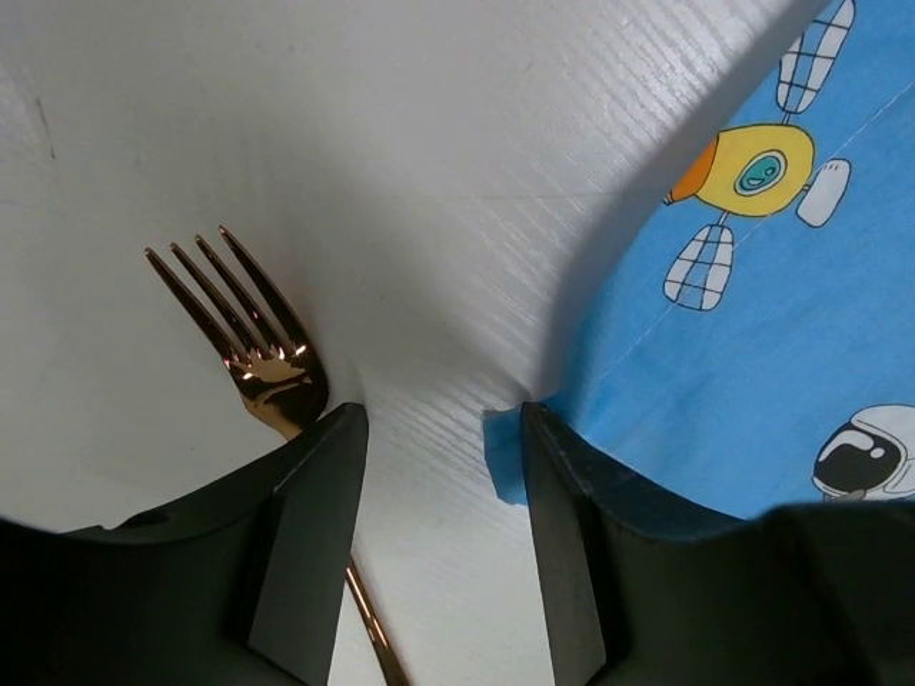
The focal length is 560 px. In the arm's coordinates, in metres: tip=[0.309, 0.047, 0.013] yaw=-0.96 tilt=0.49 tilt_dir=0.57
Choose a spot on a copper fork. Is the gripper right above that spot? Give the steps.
Copper fork: at (275, 368)
Where the gripper would land: (439, 410)
Error right in the picture ≈ -0.042 m
Error up in the picture ≈ 0.013 m
Picture right, in the arm's axes = (cos(yaw), sin(yaw)) = (cos(-0.96), sin(-0.96)) = (0.574, -0.819)
Picture up, in the arm's axes = (-sin(yaw), cos(yaw)) = (0.819, 0.574)
Move = error right × picture right + error up × picture up = -0.042 × (0.574, -0.819) + 0.013 × (0.819, 0.574) = (-0.013, 0.042) m
Goal = tip + move = (0.309, 0.047) + (-0.013, 0.042) = (0.296, 0.089) m
Distance to move = √((-0.013)² + 0.042²) = 0.044 m
Lined up (within 0.02 m)? 0.044 ≥ 0.02, so no
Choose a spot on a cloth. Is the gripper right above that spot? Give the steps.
Cloth: at (741, 370)
Where the gripper would land: (439, 410)
Error right in the picture ≈ 0.079 m
Error up in the picture ≈ 0.010 m
Picture right, in the arm's axes = (cos(yaw), sin(yaw)) = (cos(-0.96), sin(-0.96)) = (0.574, -0.819)
Picture up, in the arm's axes = (-sin(yaw), cos(yaw)) = (0.819, 0.574)
Move = error right × picture right + error up × picture up = 0.079 × (0.574, -0.819) + 0.010 × (0.819, 0.574) = (0.054, -0.059) m
Goal = tip + move = (0.309, 0.047) + (0.054, -0.059) = (0.363, -0.012) m
Distance to move = √(0.054² + (-0.059)²) = 0.080 m
Lined up (within 0.02 m)? 0.080 ≥ 0.02, so no
